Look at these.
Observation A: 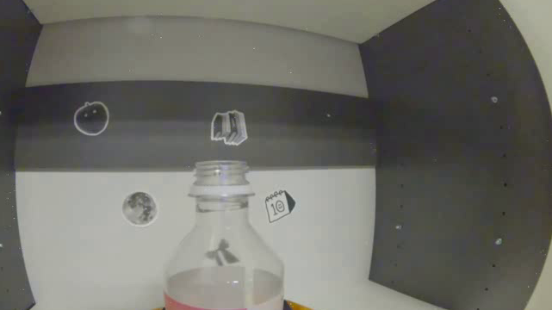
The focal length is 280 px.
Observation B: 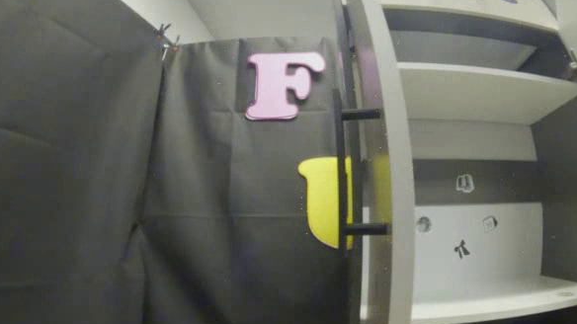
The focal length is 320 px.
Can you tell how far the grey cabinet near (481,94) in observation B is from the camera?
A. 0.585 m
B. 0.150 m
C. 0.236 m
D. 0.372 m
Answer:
A
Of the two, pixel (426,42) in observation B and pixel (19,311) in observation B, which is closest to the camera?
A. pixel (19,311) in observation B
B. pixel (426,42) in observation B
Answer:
A
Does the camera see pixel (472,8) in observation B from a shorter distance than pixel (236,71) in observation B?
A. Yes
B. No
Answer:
A
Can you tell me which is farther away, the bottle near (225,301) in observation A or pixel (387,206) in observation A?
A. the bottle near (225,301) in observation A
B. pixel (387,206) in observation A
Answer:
B
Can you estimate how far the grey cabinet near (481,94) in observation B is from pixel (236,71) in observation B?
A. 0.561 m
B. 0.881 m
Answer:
B
